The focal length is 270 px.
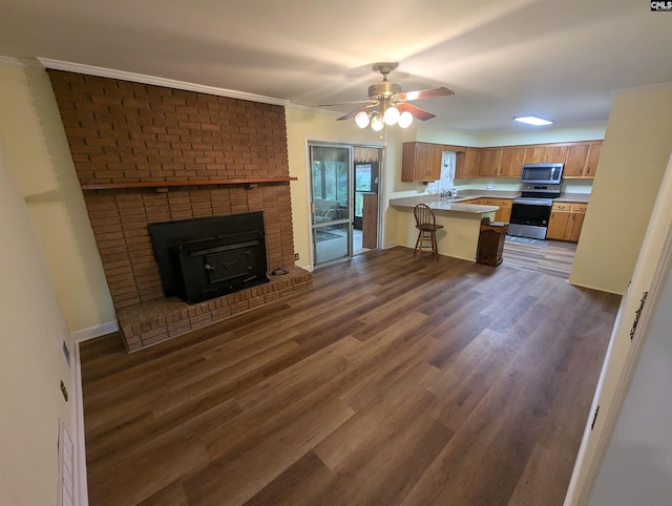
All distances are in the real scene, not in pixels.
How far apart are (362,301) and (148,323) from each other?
2288 millimetres

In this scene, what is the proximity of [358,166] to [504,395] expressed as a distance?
494cm

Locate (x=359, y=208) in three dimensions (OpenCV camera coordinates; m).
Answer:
(0.61, -1.15, 7.02)

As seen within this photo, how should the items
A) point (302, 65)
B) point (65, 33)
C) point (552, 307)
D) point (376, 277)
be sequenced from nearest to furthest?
point (65, 33) → point (302, 65) → point (552, 307) → point (376, 277)

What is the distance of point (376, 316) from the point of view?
3072 millimetres

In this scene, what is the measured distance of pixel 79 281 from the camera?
2645 mm

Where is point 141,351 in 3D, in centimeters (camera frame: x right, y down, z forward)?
(-183, 92, 255)

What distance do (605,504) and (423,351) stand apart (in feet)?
6.03

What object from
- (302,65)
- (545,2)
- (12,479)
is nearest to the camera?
(12,479)

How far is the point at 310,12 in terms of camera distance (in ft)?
4.94

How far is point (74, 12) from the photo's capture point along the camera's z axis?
4.87ft

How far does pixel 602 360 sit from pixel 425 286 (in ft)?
6.15

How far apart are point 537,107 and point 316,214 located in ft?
11.8

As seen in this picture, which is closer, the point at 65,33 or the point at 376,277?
the point at 65,33

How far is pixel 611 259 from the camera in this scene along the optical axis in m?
3.46

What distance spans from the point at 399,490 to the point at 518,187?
25.2 feet

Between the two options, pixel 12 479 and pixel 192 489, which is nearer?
pixel 12 479

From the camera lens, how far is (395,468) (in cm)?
152

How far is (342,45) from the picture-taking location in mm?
1919

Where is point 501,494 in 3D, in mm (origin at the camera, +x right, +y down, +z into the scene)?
(850, 1244, 1395)

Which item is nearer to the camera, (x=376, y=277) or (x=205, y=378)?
(x=205, y=378)

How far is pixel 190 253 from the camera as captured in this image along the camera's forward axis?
2.85 meters

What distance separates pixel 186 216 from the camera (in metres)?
3.06
